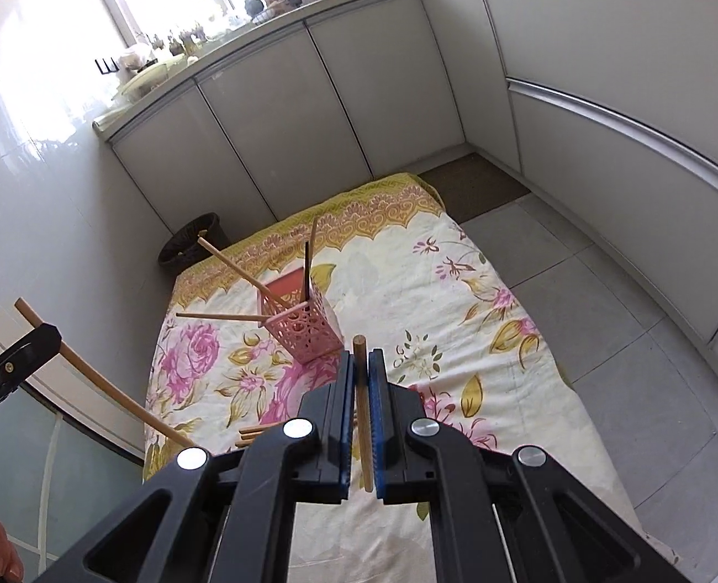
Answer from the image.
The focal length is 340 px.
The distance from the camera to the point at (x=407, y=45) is 93.3 cm.
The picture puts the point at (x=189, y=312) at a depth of 64.8 cm.
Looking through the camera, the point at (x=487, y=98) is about 87.1 cm away.
